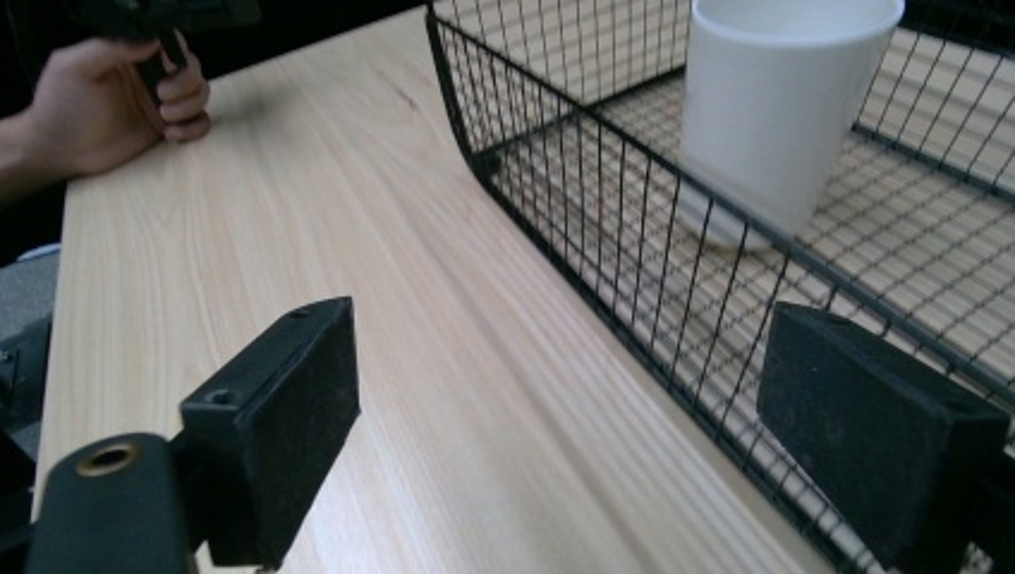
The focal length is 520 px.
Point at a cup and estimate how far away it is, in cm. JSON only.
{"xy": [783, 53], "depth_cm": 17.7}
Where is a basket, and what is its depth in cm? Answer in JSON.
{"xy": [561, 68], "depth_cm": 42.1}
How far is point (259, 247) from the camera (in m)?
0.320
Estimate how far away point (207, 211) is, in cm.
35.4
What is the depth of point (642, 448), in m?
0.204
